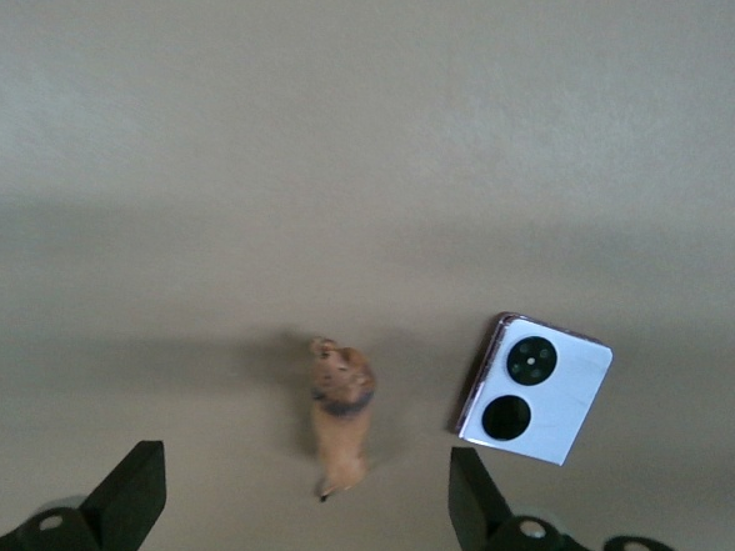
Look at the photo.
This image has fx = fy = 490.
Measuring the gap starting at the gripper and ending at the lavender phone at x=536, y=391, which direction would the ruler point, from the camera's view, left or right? Right
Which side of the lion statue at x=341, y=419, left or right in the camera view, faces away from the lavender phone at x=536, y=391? Left
